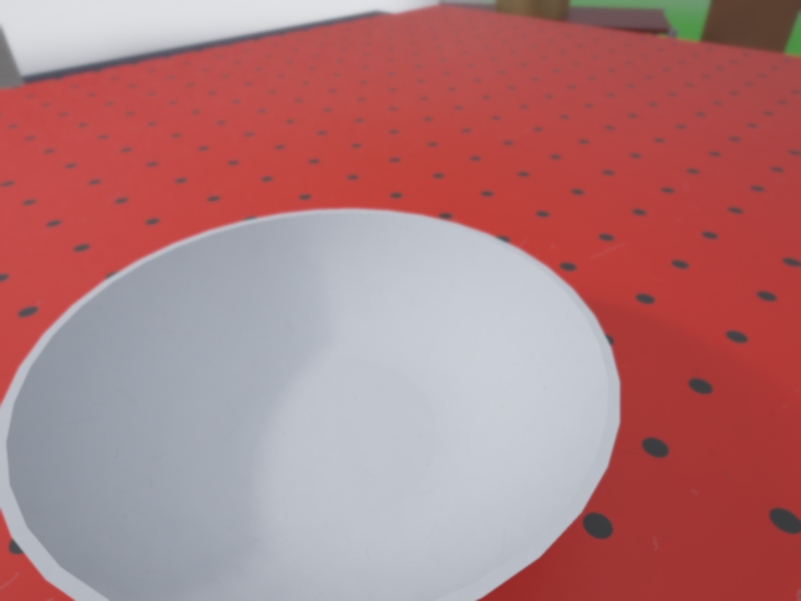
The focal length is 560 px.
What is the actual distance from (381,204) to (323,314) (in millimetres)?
124

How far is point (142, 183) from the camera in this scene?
1.205 ft

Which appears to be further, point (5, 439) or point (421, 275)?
point (421, 275)

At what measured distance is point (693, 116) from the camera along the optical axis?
0.461 m

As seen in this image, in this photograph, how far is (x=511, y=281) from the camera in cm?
21.0

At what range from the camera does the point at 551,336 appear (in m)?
0.190

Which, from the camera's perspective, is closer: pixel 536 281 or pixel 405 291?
pixel 536 281

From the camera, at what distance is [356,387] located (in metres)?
0.210

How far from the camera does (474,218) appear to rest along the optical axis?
1.062 ft

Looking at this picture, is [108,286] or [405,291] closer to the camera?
[108,286]

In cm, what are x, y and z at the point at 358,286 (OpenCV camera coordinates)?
(-1.8, -0.6, 23.8)

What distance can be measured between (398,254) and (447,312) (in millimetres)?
33

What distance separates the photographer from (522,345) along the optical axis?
19.9cm

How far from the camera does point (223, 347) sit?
0.714ft

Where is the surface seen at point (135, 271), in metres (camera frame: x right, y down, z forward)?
(-0.096, -0.011, 0.204)

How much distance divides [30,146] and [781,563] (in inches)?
19.81

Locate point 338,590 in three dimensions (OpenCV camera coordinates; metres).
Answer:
(-0.015, 0.071, 0.139)

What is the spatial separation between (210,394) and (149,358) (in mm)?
24

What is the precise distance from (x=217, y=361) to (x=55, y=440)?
0.066 m

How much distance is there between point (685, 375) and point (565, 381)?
0.243ft

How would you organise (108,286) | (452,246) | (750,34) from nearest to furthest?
(108,286)
(452,246)
(750,34)

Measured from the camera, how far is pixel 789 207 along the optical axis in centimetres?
33.1

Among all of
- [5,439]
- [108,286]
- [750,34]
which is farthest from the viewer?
[750,34]
